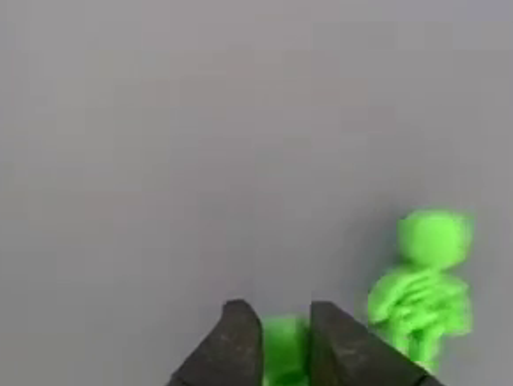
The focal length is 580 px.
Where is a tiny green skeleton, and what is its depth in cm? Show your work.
Position in the image: (420, 312)
Opposite edges: (372, 291), (467, 291)
Apparent span = 467 - 372 = 95 px
Physical span: about 1.9 cm
Depth = focal length * physical span / apparent span = 580 * 1.9 / 95 = 11.6 cm
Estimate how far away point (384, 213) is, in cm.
12.4
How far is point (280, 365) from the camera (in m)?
0.095
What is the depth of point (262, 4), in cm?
12.2
